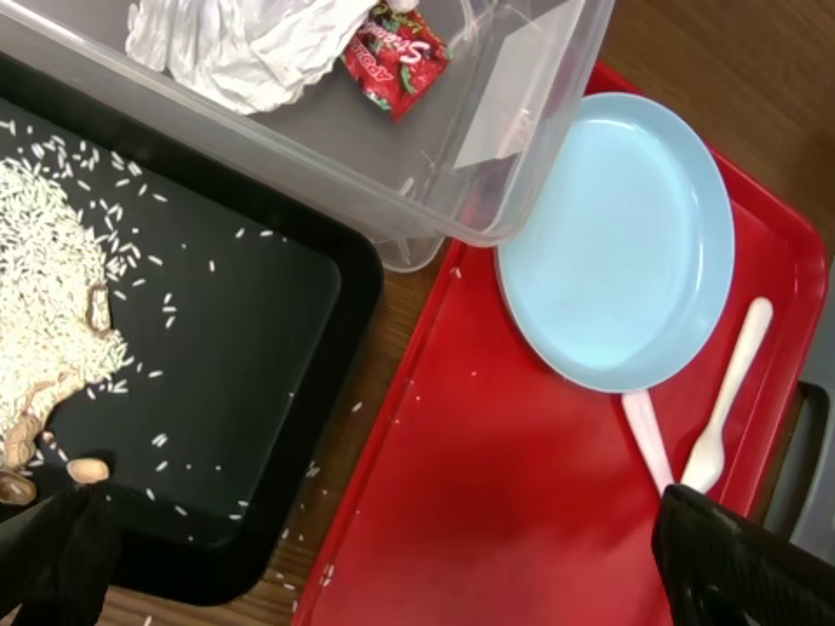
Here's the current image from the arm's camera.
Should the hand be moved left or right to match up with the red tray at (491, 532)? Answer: Right
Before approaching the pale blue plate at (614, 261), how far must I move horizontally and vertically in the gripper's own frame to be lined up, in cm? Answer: 14.9 cm to the right, 5.9 cm down
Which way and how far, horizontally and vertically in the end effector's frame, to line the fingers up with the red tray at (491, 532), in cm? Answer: 6.5 cm to the right, 20.1 cm down
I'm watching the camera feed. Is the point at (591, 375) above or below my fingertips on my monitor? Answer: Above
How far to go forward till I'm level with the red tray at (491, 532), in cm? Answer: 18.2 cm
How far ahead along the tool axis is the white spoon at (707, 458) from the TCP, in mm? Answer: 240 mm
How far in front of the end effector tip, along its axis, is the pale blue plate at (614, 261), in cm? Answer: 27.6 cm
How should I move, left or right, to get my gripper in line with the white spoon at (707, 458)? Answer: Right
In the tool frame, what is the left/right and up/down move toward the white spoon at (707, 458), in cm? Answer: 22.6 cm to the right, 19.2 cm down
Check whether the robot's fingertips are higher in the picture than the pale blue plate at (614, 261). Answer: No
